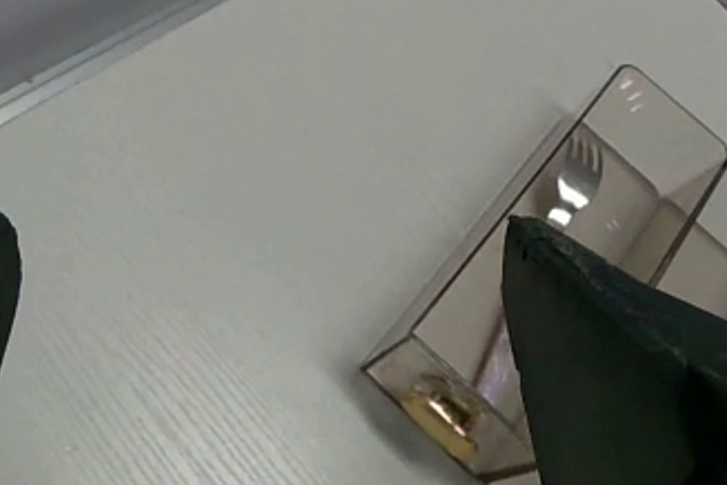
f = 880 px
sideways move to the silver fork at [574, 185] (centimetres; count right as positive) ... 16.5
